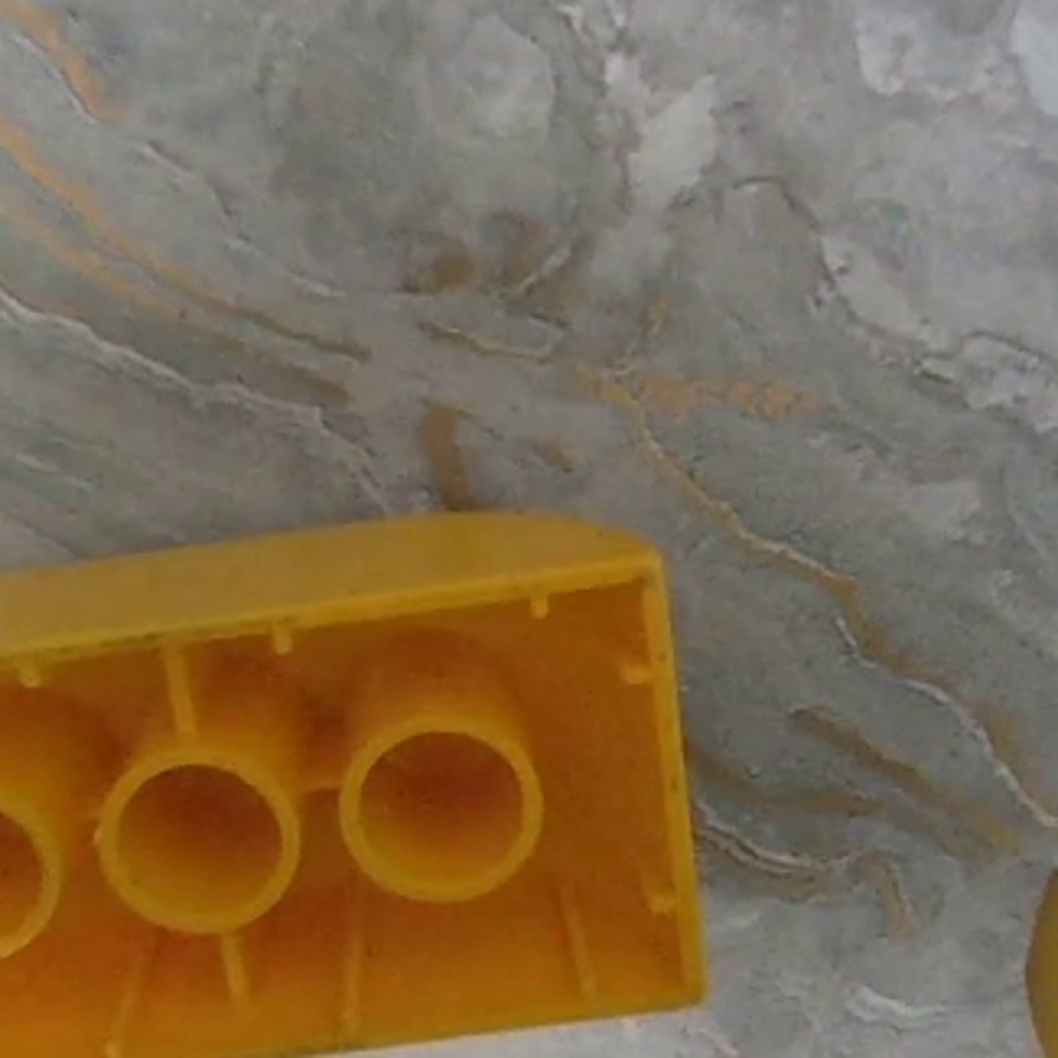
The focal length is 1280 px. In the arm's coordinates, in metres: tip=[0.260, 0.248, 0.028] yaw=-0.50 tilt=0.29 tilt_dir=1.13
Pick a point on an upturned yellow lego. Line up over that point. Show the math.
Upturned yellow lego: at (213, 815)
Going straight down, the gripper lands at: (412, 935)
Gap right in the image ~ -0.014 m
Gap up in the image ~ 0.009 m
Image right, in the arm's axes = (cos(yaw), sin(yaw)) = (cos(-0.50), sin(-0.50)) = (0.878, -0.479)
Image up, in the arm's axes = (-sin(yaw), cos(yaw)) = (0.479, 0.878)
Move = gap right * image right + gap up * image up = -0.014 * (0.878, -0.479) + 0.009 * (0.479, 0.878) = (-0.008, 0.015) m
Target = tip + move = (0.260, 0.248) + (-0.008, 0.015) = (0.252, 0.263) m
Length of the move = sqrt((-0.008)**2 + 0.015**2) = 0.017 m
Already lined up (within 0.02 m)? 0.017 < 0.02, so yes
